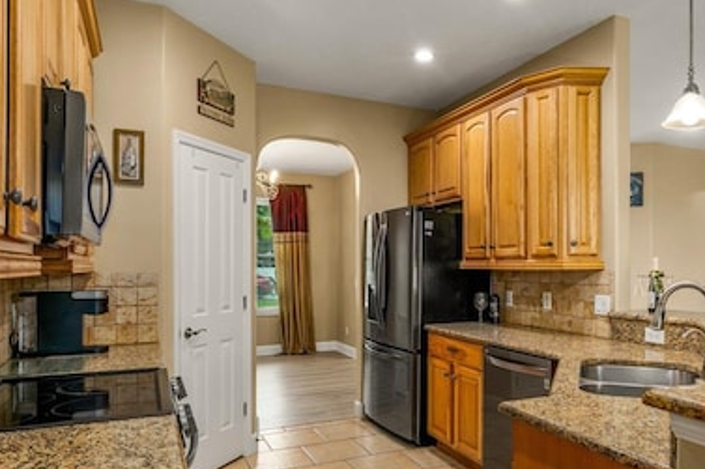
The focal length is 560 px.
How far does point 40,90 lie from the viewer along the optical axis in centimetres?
138

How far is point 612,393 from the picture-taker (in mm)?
2481

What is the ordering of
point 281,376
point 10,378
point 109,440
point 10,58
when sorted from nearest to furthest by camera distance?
1. point 10,58
2. point 109,440
3. point 10,378
4. point 281,376

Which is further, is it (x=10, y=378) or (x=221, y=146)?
(x=221, y=146)

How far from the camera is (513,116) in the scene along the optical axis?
364cm

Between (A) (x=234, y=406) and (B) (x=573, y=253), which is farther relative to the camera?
(A) (x=234, y=406)

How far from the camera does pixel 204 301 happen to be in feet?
11.8

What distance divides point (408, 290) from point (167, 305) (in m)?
1.63

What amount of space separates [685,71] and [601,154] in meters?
1.52

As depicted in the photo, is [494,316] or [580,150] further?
[494,316]

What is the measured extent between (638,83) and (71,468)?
4554 millimetres

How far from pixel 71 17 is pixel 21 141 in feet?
3.20

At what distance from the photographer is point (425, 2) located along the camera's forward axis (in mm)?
3113

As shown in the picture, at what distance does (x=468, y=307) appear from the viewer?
4.22 m

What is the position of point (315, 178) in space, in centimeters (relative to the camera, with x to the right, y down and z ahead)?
(-51, -82, 855)

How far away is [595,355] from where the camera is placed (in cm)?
260

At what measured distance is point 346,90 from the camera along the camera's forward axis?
466 centimetres

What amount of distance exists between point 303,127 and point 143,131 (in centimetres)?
160

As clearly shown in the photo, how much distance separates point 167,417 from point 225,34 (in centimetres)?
270

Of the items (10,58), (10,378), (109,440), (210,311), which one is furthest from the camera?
(210,311)

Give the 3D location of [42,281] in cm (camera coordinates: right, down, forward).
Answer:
(-154, 24, 304)

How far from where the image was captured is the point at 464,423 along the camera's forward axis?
3451 millimetres

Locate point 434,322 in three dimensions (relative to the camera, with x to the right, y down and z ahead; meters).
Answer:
(0.61, 0.64, 4.03)
